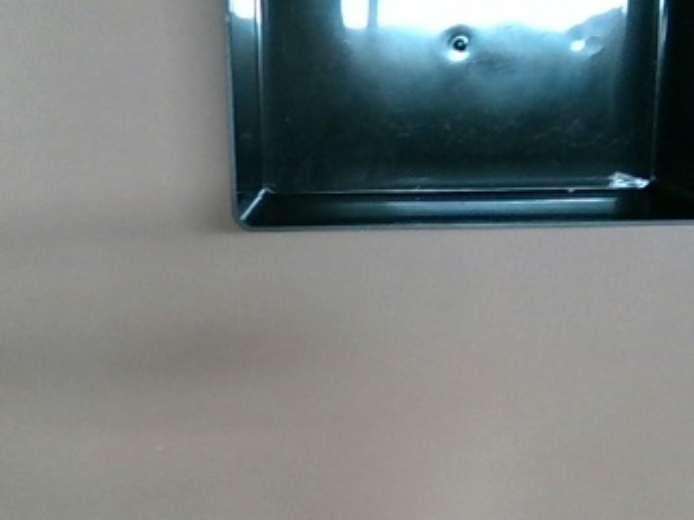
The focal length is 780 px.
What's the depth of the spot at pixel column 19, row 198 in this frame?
About 24 inches
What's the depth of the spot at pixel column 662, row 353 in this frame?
About 25 inches
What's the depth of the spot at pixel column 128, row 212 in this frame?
About 24 inches
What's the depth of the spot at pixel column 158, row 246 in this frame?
About 24 inches
